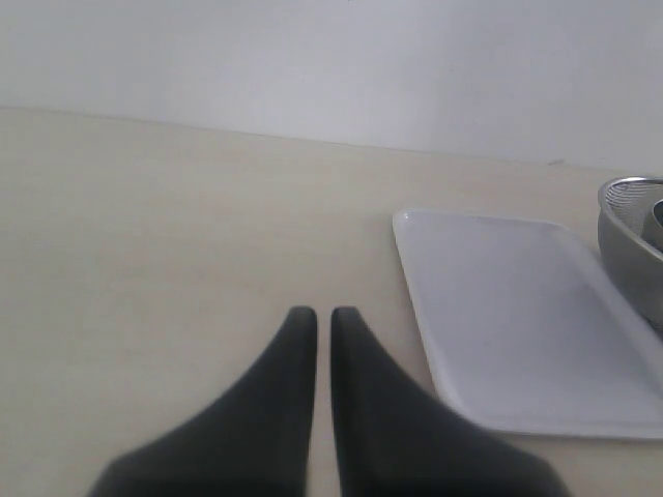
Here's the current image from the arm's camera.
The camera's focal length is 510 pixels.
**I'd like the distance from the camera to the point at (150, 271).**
About 39.8 cm.

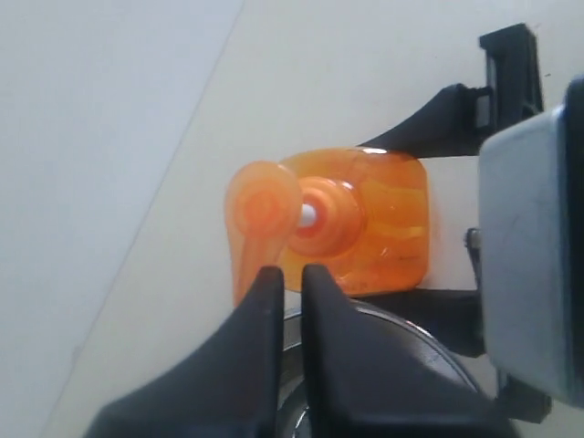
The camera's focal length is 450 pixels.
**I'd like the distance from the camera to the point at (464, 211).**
About 37.6 cm.

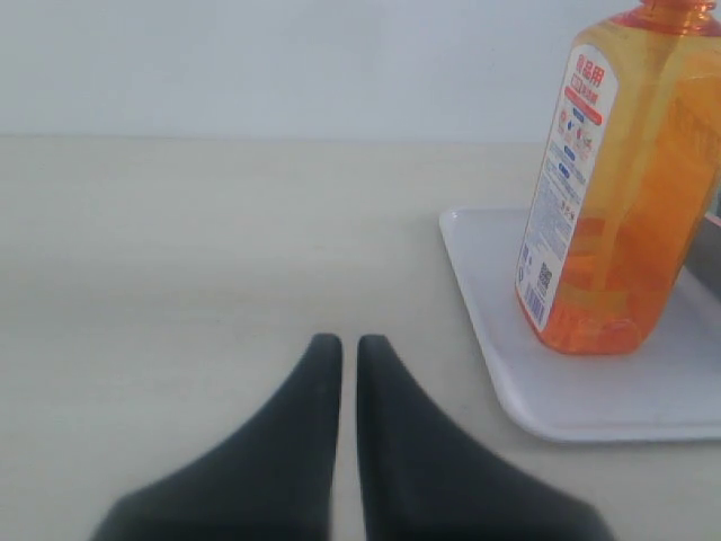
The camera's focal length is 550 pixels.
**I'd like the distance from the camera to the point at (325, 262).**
About 46.8 cm.

